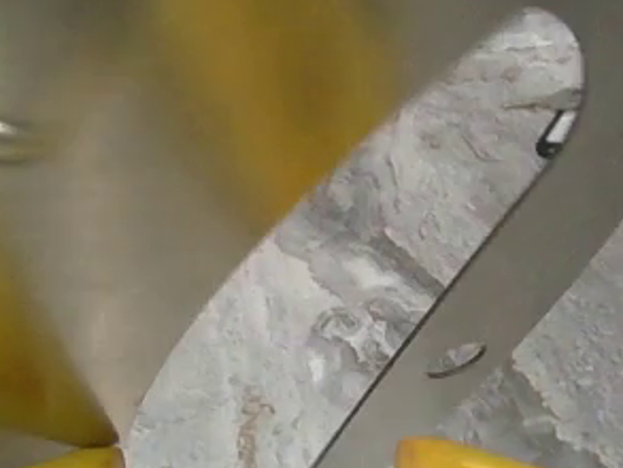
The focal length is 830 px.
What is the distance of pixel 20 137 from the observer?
0.225 feet

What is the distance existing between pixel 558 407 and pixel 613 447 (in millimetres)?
29

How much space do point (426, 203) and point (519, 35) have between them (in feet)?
0.545

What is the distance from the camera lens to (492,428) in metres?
0.371

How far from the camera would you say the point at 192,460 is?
0.427 meters

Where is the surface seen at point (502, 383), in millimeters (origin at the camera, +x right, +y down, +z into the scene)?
(85, 66, 384)

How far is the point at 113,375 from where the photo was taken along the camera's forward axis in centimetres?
8.9

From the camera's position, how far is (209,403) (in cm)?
45.0

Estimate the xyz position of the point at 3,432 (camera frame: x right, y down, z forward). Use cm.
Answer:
(-3.3, 2.2, 8.9)

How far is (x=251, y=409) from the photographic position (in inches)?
17.11

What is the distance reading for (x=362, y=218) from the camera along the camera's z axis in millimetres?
509

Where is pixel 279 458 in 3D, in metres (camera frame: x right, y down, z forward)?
(-0.016, 0.106, 0.405)

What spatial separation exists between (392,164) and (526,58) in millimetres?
119

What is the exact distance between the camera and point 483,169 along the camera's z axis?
49.3cm

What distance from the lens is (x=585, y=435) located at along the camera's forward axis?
35.1 cm
